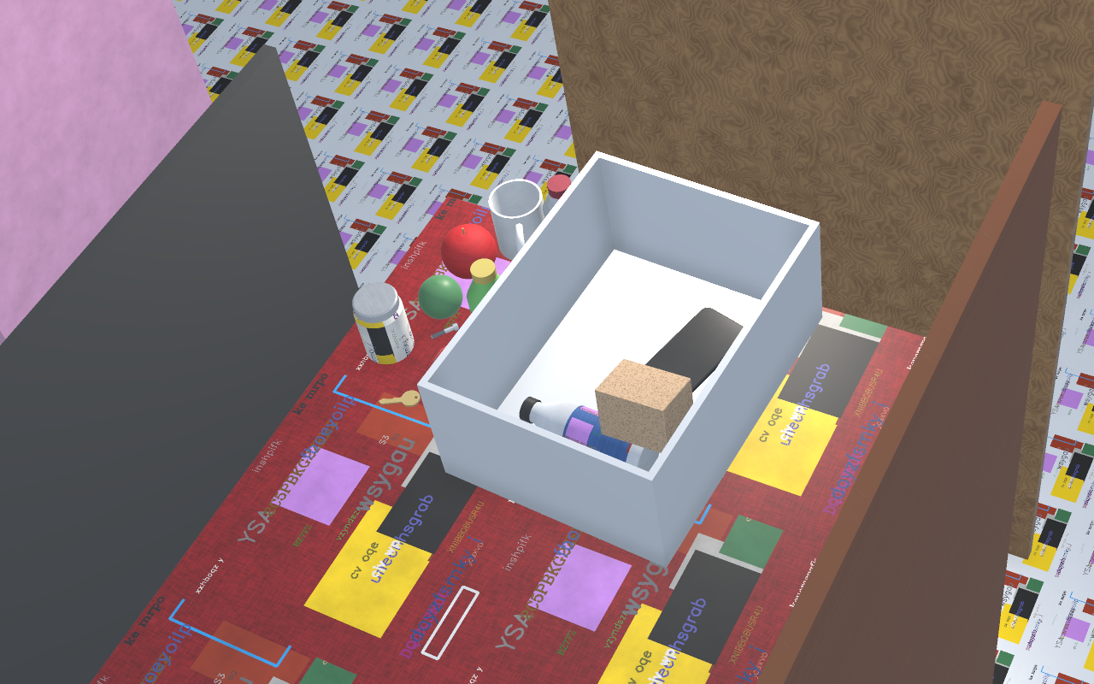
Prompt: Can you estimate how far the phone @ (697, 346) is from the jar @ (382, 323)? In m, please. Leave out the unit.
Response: 0.39

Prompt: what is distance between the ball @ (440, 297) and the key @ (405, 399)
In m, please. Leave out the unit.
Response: 0.14

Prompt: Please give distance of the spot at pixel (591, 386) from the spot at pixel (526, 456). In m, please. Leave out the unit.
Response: 0.22

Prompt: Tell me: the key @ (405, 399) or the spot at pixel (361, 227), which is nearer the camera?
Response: key @ (405, 399)

